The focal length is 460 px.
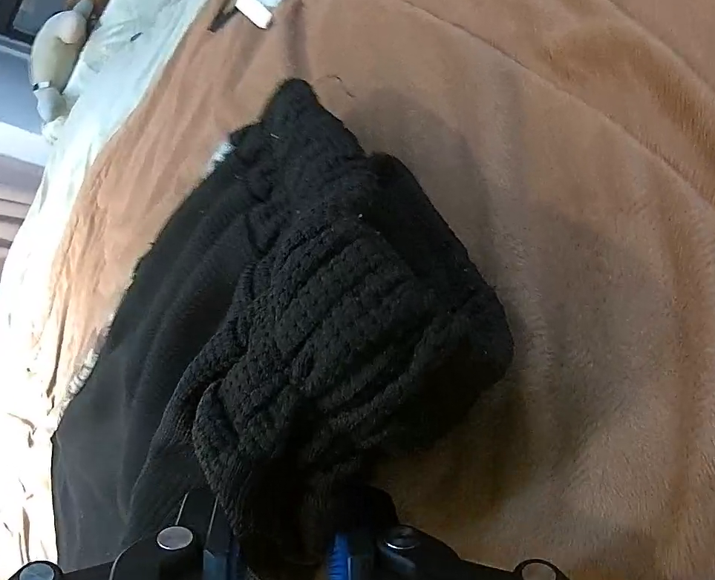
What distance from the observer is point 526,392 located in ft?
0.326

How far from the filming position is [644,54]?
9.3 centimetres

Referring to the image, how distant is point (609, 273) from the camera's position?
0.092 metres

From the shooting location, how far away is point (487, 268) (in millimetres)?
118

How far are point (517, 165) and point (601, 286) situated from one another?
4.0cm

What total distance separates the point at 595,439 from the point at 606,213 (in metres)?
0.049

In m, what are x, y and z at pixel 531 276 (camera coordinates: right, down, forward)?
(0.042, -0.004, 0.108)

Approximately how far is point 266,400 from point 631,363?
0.073 m

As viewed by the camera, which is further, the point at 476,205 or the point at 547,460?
the point at 476,205

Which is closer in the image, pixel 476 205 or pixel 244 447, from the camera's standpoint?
pixel 244 447

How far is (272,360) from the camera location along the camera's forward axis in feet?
0.297

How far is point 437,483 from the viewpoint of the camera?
106 mm

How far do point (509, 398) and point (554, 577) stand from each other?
0.044 m

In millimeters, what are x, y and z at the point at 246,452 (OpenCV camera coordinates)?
(-20, 31, 83)

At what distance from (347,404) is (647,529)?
6.4 cm

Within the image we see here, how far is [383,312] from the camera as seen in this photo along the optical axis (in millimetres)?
85

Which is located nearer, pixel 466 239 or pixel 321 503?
pixel 321 503

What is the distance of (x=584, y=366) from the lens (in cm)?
9.0

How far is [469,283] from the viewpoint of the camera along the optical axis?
0.098 meters

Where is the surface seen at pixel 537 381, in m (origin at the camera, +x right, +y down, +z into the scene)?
(0.041, 0.019, 0.098)

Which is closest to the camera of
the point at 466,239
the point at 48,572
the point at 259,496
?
the point at 48,572

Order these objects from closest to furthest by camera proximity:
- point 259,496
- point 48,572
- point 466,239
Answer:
point 48,572 → point 259,496 → point 466,239
